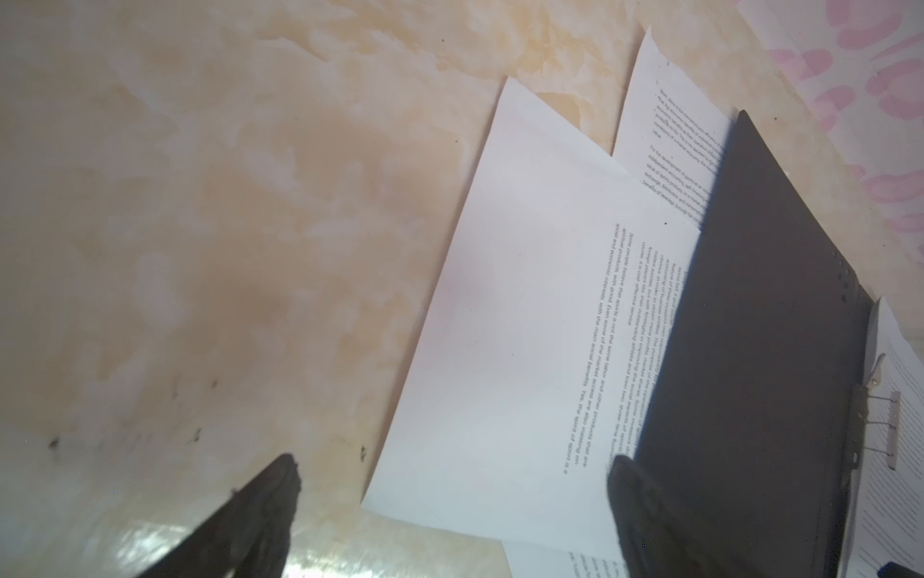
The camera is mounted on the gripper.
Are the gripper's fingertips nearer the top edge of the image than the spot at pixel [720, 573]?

yes

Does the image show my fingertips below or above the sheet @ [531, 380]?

below

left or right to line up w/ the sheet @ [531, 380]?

right

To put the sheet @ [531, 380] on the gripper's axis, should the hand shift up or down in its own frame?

down

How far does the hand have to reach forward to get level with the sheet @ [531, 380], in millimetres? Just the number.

69

